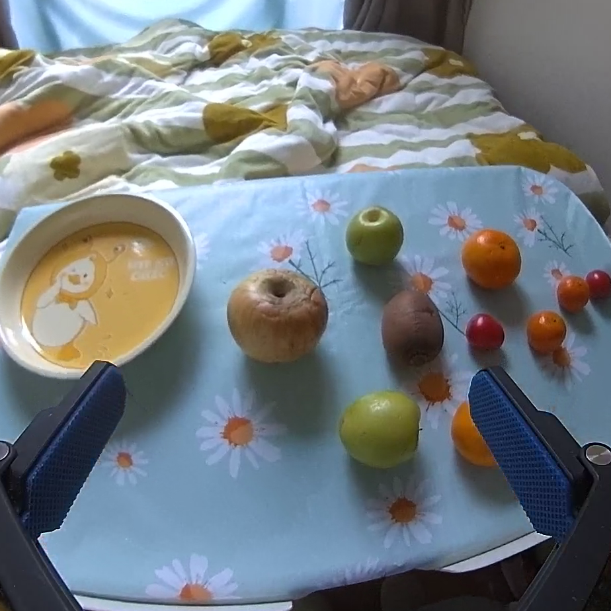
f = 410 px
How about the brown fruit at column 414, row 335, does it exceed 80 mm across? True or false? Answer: false
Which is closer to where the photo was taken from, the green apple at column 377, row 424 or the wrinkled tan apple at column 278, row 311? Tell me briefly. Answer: The green apple, I think.
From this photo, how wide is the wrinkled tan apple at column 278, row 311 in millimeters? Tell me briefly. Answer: It measures about 70 mm.
